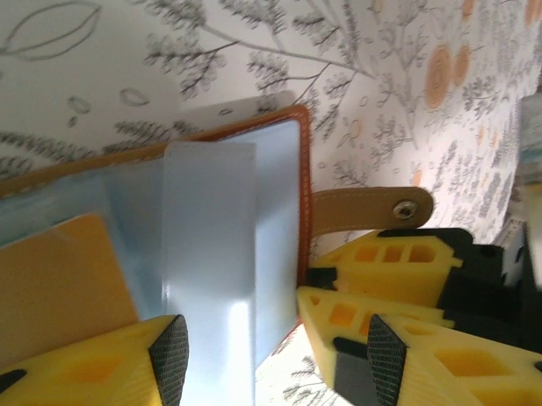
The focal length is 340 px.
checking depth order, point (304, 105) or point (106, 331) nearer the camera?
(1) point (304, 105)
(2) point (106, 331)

2

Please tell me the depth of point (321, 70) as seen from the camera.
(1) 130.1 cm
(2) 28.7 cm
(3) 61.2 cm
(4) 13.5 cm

4

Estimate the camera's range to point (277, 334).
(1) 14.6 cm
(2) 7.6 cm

1

